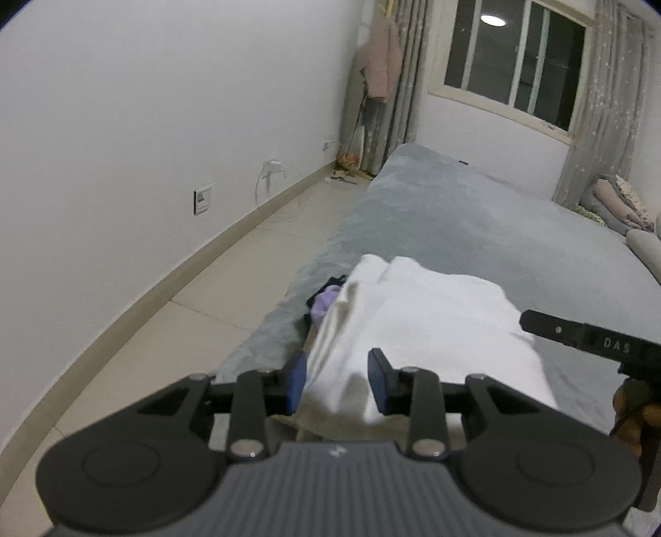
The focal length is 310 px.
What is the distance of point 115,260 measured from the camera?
0.733 m

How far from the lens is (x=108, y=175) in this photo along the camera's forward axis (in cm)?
61.0

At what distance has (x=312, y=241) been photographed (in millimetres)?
1548

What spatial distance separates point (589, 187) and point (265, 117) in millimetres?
2695

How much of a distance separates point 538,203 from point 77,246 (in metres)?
1.808

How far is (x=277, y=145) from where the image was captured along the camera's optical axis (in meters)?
1.508

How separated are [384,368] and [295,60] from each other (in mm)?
1721

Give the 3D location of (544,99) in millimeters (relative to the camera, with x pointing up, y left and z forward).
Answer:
(1749, -1937, 2035)

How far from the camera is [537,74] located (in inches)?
75.87

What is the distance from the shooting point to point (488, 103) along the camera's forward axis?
7.148ft

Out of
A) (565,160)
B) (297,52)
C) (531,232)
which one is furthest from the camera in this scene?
(565,160)

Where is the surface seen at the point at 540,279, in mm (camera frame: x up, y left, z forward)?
(10, -458, 597)

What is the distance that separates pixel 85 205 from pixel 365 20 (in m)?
2.690

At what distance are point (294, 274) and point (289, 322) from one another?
98.9cm

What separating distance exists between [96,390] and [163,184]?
683 mm

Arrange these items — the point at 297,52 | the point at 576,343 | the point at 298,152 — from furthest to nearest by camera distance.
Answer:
the point at 298,152 → the point at 297,52 → the point at 576,343

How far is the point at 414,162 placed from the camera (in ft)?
4.216

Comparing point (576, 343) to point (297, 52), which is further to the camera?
point (297, 52)

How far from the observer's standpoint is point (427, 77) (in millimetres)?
2196

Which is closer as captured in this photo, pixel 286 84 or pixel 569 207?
pixel 286 84

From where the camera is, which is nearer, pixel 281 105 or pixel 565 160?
pixel 281 105

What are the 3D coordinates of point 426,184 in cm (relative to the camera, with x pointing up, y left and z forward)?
(34.7, -30.1, 100.8)

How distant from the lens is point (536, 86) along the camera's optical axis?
199.3 centimetres
